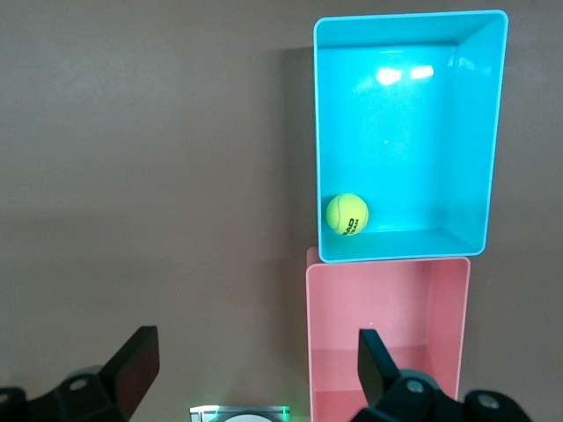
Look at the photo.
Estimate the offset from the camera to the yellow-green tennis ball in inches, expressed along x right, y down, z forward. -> (3.8, -0.1, 20.3)
